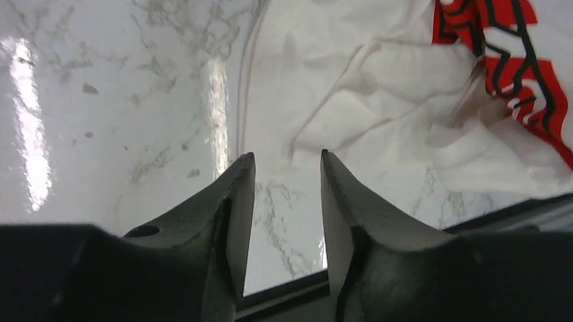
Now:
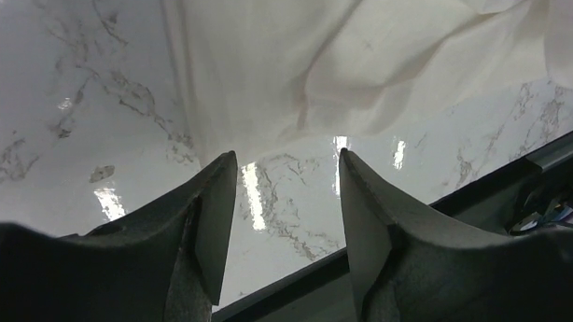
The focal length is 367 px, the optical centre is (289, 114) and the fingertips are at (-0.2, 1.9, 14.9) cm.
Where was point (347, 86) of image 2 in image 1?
[316, 147]
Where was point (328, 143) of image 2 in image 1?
[305, 183]
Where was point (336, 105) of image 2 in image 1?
[310, 157]
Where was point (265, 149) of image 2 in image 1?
[272, 174]
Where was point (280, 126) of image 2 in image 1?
[280, 164]
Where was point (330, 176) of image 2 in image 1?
[306, 208]
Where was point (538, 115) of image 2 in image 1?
[446, 196]
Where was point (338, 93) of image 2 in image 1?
[311, 150]
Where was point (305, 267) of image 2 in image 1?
[288, 282]
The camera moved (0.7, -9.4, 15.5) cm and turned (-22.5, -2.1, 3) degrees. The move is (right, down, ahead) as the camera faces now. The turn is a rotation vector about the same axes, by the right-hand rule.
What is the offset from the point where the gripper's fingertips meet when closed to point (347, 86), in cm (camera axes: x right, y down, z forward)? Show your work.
Match in image 1: (316, 147)
Lens distortion: small
Without the rotation = (316, 147) rotated by (22.5, 2.1, -3) degrees = (329, -3)
Disparity in y = -3 − 86 = -89 px
Pixels from centre = -3 − 114 = -117 px
Depth = (focal length × move down − pixels from centre × move ahead) ÷ disparity = (367 × (-9.4) − (-117) × 15.5) ÷ (-89) = (-3449.8 − (-1813.5)) ÷ (-89) = -1636.3 ÷ (-89) = 18.4 cm
Right of the camera = (x − centre x) × depth ÷ focal length = (347 − 289) × 18.4 ÷ 367 = 2.9 cm
Down from the camera = (y − centre y) × depth ÷ focal length = (86 − 114) × 18.4 ÷ 367 = -1.4 cm
Offset = (right, down, depth) − fingertips = (2.9, -1.4, 18.4) − (-0.2, 1.9, 14.9) = (3.1, -3.3, 3.5) cm
Is that point where the fingertips would close? no
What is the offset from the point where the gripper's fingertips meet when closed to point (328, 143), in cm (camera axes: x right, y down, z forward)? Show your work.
Match in image 1: (305, 183)
Lens distortion: small
Without the rotation = (305, 183) rotated by (22.5, 2.1, -3) degrees = (319, 36)
Disparity in y = 36 − 143 = -107 px
Pixels from centre = 36 − 114 = -78 px
Depth = (focal length × move down − pixels from centre × move ahead) ÷ disparity = (367 × (-9.4) − (-78) × 15.5) ÷ (-107) = (-3449.8 − (-1209)) ÷ (-107) = -2240.8 ÷ (-107) = 20.9 cm
Right of the camera = (x − centre x) × depth ÷ focal length = (328 − 289) × 20.9 ÷ 367 = 2.2 cm
Down from the camera = (y − centre y) × depth ÷ focal length = (143 − 114) × 20.9 ÷ 367 = 1.7 cm
Offset = (right, down, depth) − fingertips = (2.2, 1.7, 20.9) − (-0.2, 1.9, 14.9) = (2.4, -0.2, 6.0) cm
Is that point where the fingertips would close? no
